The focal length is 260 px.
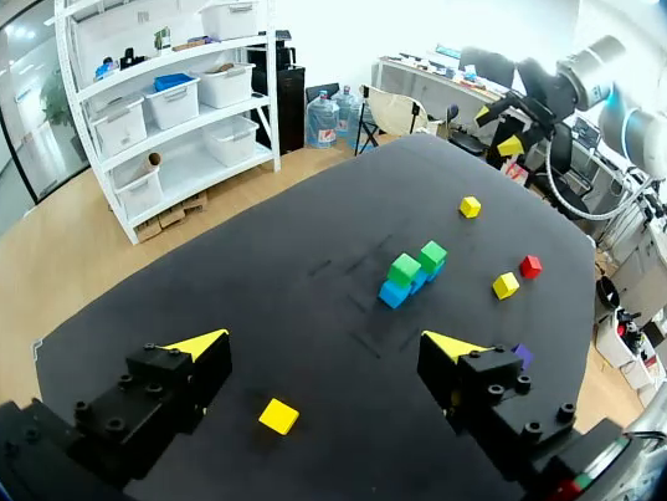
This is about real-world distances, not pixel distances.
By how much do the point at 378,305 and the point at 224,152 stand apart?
1.472 meters

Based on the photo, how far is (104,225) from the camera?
1314 millimetres

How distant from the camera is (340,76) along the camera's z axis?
2.095 meters

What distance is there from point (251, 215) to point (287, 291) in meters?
0.171

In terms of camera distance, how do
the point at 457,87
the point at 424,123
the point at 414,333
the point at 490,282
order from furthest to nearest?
1. the point at 457,87
2. the point at 424,123
3. the point at 490,282
4. the point at 414,333

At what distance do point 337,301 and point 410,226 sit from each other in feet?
0.673

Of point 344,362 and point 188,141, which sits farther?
point 188,141

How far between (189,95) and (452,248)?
1354 mm

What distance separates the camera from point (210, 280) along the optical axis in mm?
354

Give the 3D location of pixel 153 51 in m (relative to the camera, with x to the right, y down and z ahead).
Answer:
(-1.017, -1.122, 0.886)

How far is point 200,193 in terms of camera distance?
150.5cm

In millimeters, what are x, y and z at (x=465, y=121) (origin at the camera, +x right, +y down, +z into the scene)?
(1505, -1436, 2424)

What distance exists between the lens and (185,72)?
1193 mm

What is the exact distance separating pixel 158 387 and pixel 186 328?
0.290 metres

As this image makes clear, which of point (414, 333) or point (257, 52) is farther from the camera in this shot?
point (257, 52)

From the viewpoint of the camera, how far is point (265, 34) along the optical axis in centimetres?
114.0

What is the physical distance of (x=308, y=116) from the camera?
1882 millimetres

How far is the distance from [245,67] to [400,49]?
2.083 m

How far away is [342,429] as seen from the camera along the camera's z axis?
24.2 centimetres

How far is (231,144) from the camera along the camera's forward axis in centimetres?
143.0

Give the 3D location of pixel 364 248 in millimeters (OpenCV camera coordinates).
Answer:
(50, -4, 419)

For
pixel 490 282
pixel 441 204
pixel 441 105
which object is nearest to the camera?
pixel 490 282

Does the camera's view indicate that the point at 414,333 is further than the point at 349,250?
No
